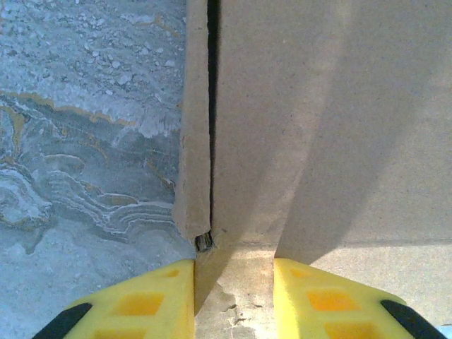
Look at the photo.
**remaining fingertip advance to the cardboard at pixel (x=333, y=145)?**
roughly 2.3 cm

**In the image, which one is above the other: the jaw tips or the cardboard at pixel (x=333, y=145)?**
the cardboard at pixel (x=333, y=145)

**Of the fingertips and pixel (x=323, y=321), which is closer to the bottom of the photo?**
pixel (x=323, y=321)

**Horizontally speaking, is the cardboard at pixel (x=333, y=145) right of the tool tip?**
yes

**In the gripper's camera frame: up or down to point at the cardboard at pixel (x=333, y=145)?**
up

